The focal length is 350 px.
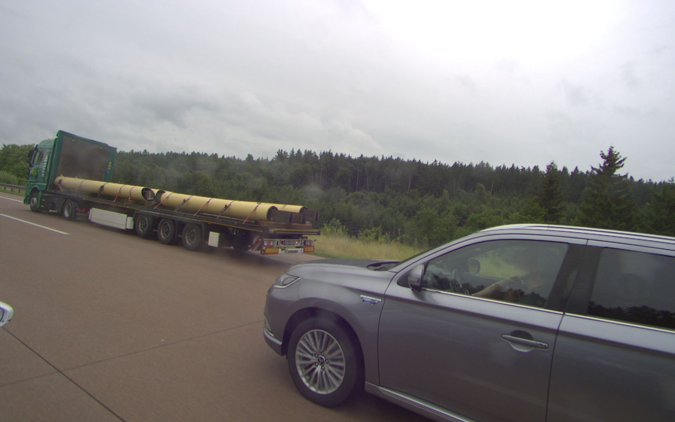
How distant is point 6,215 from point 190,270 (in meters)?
12.0

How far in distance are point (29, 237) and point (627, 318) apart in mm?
12380

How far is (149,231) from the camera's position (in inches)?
470

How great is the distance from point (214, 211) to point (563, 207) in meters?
42.6

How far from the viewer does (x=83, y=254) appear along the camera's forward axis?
8114 millimetres

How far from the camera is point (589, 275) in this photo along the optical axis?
6.86ft

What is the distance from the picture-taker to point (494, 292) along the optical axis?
9.61ft

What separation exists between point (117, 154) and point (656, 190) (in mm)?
49154

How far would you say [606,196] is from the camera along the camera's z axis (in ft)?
113

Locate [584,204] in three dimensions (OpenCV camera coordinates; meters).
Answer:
(30.43, -1.96, 42.96)

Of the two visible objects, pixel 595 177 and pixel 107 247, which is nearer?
pixel 107 247

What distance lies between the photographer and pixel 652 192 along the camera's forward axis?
37340 millimetres

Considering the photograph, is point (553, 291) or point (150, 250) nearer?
point (553, 291)

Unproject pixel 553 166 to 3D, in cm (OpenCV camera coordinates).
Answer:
(2541, -610, 4101)

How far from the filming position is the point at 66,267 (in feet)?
21.1

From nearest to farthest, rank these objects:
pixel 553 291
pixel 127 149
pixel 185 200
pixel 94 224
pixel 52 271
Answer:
pixel 553 291
pixel 52 271
pixel 185 200
pixel 94 224
pixel 127 149

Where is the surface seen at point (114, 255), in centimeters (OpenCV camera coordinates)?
(-537, 82, 832)

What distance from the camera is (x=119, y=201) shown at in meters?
15.5

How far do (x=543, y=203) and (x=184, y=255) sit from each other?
42566 mm

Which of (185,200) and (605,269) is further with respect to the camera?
(185,200)

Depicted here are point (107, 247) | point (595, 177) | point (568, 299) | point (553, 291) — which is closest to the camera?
point (568, 299)

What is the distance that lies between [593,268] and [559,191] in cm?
4514

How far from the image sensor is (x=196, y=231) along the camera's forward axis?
1075 centimetres
